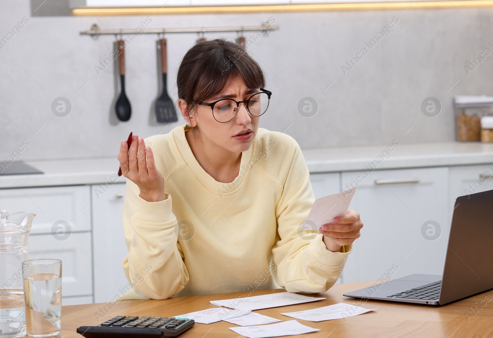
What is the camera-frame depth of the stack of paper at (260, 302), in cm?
435.1
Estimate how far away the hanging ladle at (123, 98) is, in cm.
603.2
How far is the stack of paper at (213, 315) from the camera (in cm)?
397.6
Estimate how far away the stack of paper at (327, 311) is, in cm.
402.1
